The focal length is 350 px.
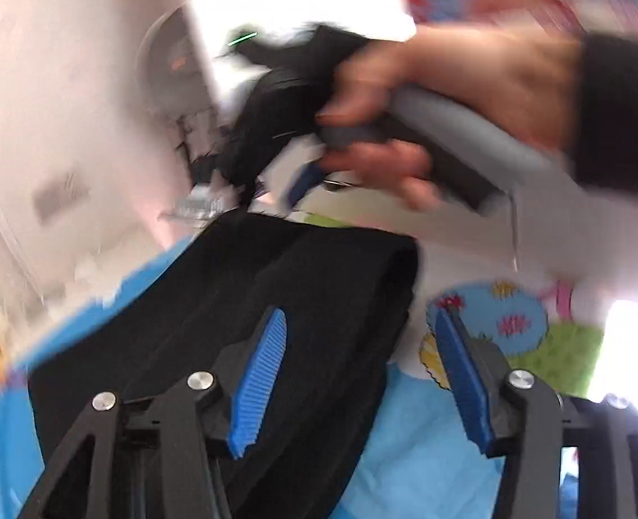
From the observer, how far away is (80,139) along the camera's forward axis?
72.9cm

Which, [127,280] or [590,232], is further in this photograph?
[127,280]

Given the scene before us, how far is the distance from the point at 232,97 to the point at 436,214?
0.40 metres

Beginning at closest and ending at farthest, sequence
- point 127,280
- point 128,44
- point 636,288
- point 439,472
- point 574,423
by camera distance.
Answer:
1. point 574,423
2. point 439,472
3. point 636,288
4. point 127,280
5. point 128,44

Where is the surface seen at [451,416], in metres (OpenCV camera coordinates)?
(0.077, 0.097, 0.184)

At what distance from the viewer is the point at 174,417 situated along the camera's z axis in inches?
2.65

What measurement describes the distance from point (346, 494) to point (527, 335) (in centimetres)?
15.9

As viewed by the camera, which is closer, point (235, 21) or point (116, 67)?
point (235, 21)

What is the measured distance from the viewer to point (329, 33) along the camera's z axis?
145 millimetres

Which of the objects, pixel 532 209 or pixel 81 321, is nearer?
pixel 532 209

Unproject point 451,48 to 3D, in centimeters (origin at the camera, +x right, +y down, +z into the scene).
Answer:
(5.1, -8.4, 11.2)

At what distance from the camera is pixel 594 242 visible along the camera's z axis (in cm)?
20.1

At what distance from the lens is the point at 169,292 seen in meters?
0.28

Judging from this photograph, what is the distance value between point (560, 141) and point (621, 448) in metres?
0.10

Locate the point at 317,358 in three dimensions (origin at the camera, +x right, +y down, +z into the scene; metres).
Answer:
(-0.001, 0.049, 0.168)

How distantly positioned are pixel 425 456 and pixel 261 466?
3.77 inches

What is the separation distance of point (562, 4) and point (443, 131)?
0.19 m

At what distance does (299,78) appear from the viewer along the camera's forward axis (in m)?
0.16

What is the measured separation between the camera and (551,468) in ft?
0.14

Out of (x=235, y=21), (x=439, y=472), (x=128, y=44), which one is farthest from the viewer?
(x=128, y=44)

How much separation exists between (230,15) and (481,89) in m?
0.49

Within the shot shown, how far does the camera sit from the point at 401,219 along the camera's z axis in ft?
1.20

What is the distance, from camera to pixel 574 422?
2.28 inches
